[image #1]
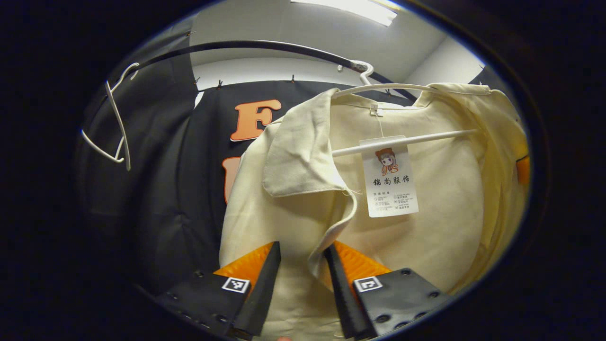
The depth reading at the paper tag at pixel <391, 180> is thirteen centimetres.
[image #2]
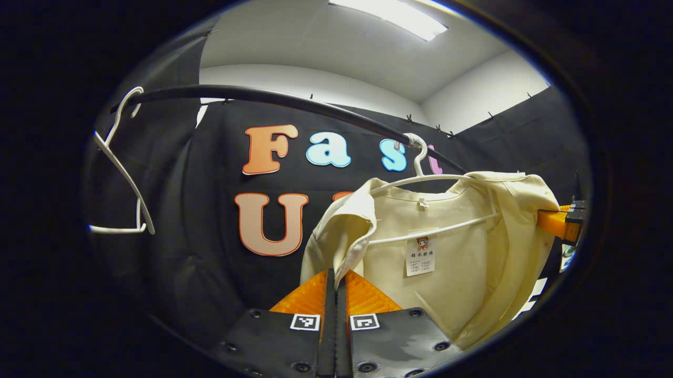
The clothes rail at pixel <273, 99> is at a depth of sixteen centimetres.
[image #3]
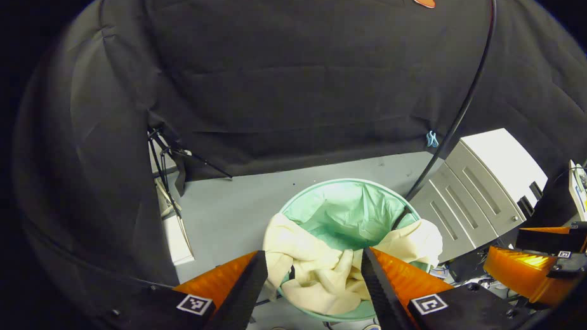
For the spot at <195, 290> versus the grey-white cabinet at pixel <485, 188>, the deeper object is the grey-white cabinet at pixel <485, 188>.
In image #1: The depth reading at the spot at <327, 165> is twelve centimetres.
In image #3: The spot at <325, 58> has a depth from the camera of fifty-nine centimetres.
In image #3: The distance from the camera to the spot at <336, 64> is sixty-one centimetres.
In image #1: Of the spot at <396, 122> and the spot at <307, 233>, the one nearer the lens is the spot at <307, 233>.
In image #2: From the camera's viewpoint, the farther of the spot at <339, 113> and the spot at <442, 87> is the spot at <442, 87>.
